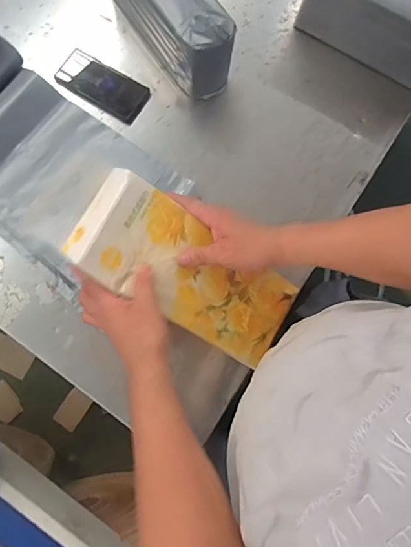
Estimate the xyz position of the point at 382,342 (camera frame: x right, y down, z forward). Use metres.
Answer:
(0.129, 0.049, 0.323)

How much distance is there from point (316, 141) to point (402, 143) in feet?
4.185

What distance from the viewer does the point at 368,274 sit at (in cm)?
47.4

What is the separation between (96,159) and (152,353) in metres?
0.372

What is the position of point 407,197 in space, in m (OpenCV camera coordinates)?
(0.877, -0.340, 1.841)

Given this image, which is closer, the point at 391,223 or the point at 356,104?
the point at 391,223

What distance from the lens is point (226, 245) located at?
497 mm

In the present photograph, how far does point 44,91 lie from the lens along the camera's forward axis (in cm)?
66.0

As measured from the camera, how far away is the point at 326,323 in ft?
1.543

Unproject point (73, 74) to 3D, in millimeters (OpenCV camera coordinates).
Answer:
(-239, -360, 694)

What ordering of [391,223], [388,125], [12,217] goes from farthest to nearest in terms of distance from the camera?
1. [388,125]
2. [12,217]
3. [391,223]

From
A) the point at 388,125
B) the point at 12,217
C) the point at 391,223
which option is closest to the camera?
the point at 391,223

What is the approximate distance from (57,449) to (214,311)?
112.1 cm

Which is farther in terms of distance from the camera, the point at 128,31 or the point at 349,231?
the point at 128,31

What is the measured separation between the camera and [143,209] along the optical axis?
0.496m

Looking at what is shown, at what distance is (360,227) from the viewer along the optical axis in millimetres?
464

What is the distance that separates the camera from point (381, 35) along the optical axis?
0.677 meters

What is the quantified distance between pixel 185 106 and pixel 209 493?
0.583 metres

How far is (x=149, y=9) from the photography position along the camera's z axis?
620 mm

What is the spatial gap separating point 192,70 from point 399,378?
1.803ft

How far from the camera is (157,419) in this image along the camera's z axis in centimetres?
44.3

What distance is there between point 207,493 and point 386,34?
2.375 feet

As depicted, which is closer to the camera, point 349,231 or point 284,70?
point 349,231
